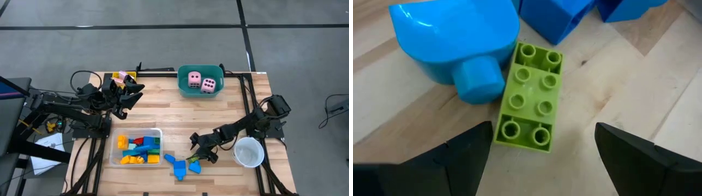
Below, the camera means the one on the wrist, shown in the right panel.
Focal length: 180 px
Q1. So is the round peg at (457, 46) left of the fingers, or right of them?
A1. Left, judging by the image.

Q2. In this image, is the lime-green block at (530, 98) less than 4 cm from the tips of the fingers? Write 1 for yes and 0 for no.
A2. 1

